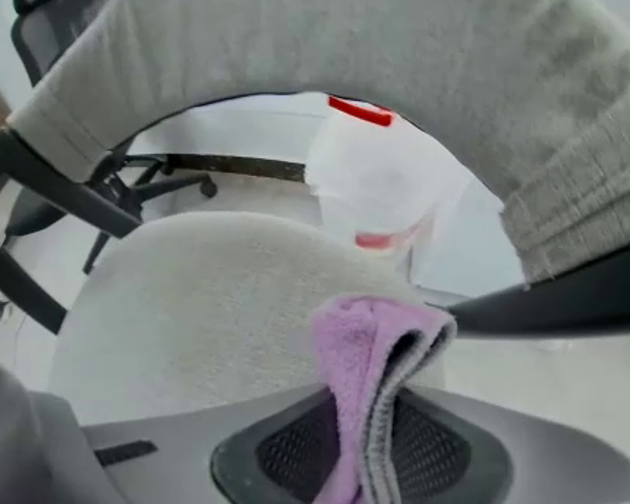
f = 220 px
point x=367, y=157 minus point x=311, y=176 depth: -2.9 inches
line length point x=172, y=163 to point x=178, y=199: 11.2 inches
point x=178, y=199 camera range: 38.5 inches
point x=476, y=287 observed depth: 21.3 inches
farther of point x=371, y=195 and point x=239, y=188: point x=239, y=188
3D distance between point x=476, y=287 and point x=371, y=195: 17.7 inches
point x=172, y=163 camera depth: 43.0 inches
